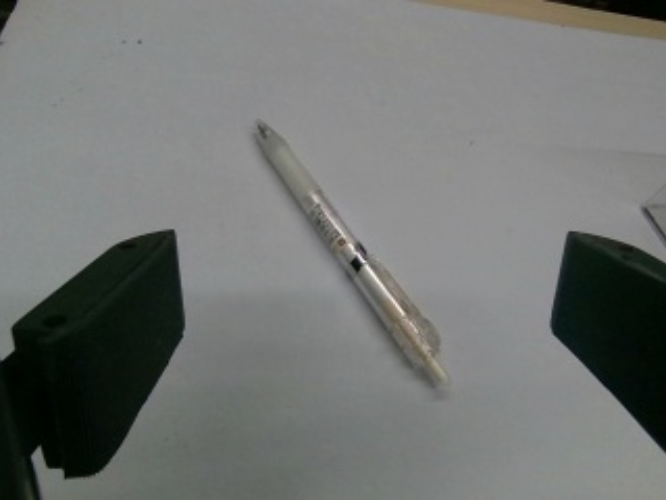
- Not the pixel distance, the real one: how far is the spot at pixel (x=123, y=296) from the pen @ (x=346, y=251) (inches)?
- ~4.8 in
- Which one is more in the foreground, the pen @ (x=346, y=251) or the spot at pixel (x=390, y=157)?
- The pen @ (x=346, y=251)
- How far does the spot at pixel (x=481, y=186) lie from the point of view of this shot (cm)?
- ~24.5 cm
